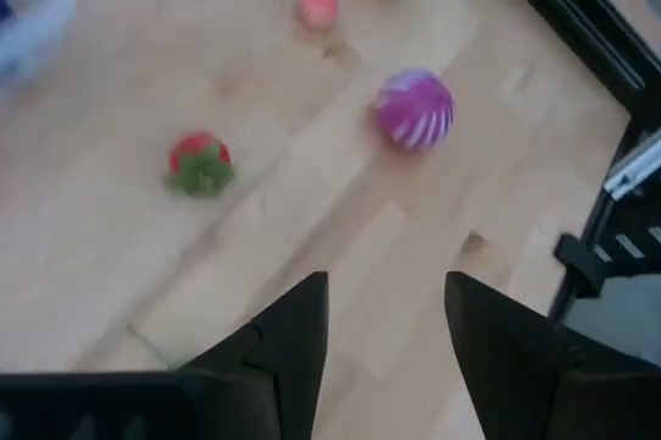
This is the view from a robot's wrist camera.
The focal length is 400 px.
Q: fingertip offset to the small red strawberry at pixel <200, 160> in gripper frame?
Answer: Left 3.6 inches, then up 0.6 inches, then forward 4.2 inches.
